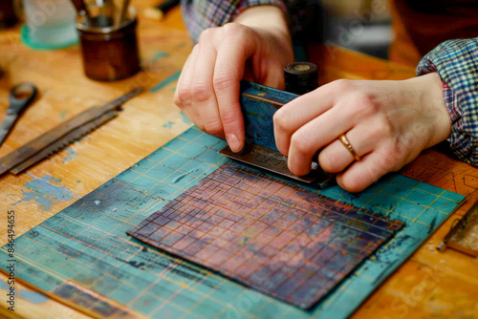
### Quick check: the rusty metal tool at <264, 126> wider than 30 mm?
yes

